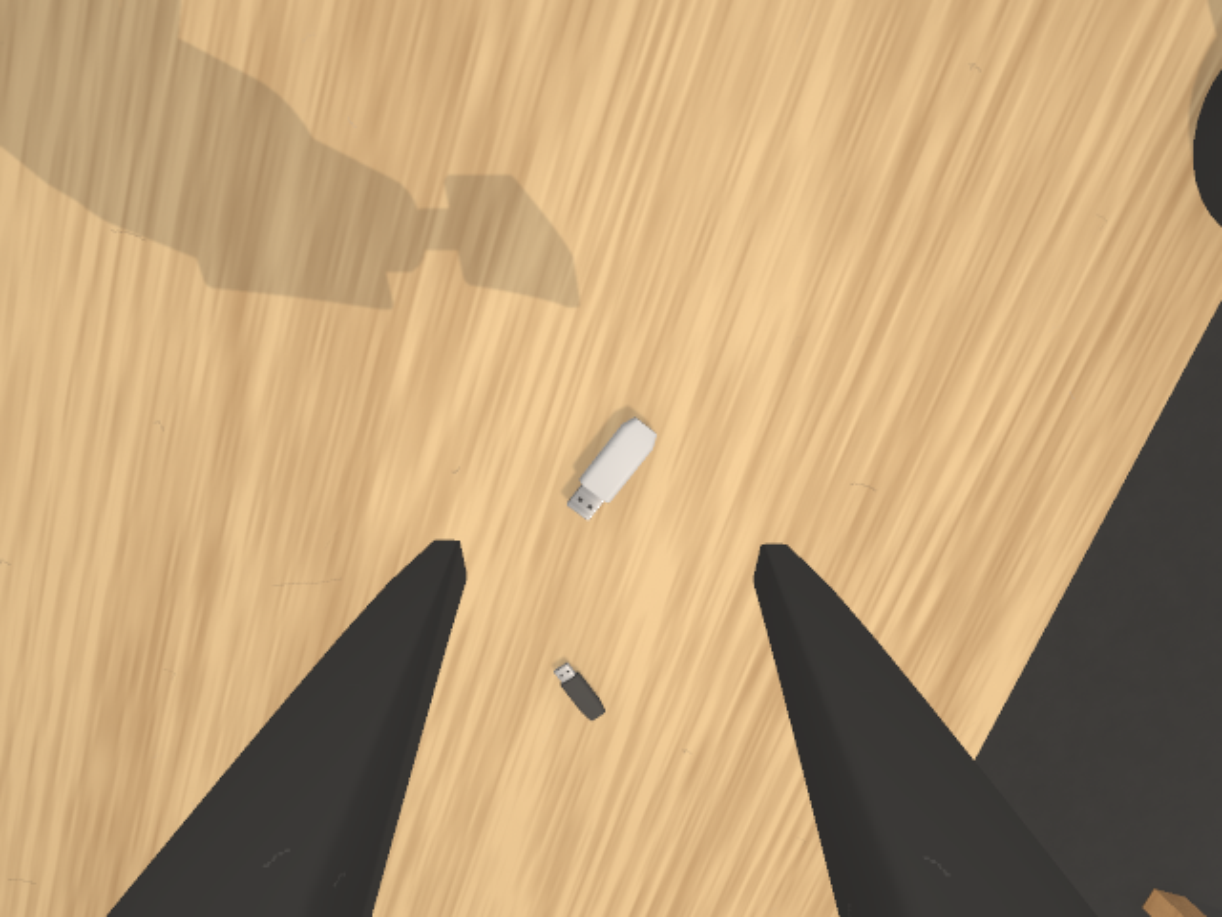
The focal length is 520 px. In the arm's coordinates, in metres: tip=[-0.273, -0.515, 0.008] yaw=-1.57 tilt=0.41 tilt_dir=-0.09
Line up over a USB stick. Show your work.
USB stick: pixel (613, 467)
Spot straight below the gripper: (601, 466)
Error right in the picture ≈ 0.006 m
Error up in the picture ≈ -0.001 m
Picture right, in the arm's axes = (cos(yaw), sin(yaw)) = (cos(-1.57), sin(-1.57)) = (0.001, -1.000)
Picture up, in the arm's axes = (-sin(yaw), cos(yaw)) = (1.000, 0.001)
Move = error right × picture right + error up × picture up = 0.006 × (0.001, -1.000) + (-0.001) × (1.000, 0.001) = (-0.001, -0.006) m
New position = tip + move = (-0.273, -0.515) + (-0.001, -0.006) = (-0.274, -0.521) m
Length of the move = √((-0.001)² + (-0.006)²) = 0.006 m
Lined up before the move (within 0.02 m)? 0.006 < 0.02, so yes
